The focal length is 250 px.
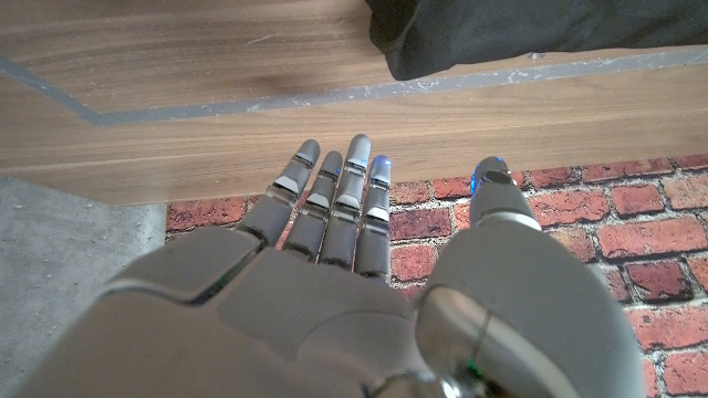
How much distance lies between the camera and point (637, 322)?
0.416 metres

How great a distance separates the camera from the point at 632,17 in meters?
0.177

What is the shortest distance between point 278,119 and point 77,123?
19.8cm

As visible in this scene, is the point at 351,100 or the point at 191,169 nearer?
the point at 351,100

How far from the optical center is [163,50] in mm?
185

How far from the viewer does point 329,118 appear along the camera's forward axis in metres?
0.280

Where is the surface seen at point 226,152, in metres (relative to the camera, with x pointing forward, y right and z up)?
(0.327, -0.176, 0.068)

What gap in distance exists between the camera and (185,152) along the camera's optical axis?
0.318 m

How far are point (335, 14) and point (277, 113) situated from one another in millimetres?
120

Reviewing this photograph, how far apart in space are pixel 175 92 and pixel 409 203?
1.294 feet

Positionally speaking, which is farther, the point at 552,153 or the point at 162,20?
the point at 552,153

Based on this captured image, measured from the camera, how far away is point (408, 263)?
0.473 metres

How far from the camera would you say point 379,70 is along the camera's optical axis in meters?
0.221

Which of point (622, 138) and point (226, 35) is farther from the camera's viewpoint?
point (622, 138)

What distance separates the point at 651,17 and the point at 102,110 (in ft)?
1.524

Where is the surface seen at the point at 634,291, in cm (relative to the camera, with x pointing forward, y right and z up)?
(42.8, 48.1, -13.5)

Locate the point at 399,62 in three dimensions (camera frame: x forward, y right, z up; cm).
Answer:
(17.2, 2.9, 9.4)

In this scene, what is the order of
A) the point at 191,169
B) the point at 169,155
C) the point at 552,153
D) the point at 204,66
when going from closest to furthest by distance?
the point at 204,66 < the point at 169,155 < the point at 191,169 < the point at 552,153

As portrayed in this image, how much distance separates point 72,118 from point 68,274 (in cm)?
30.2

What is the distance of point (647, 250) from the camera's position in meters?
0.444

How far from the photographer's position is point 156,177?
380 millimetres

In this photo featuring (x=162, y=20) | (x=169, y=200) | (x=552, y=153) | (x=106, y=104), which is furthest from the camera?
(x=169, y=200)

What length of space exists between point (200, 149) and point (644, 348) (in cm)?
74.2
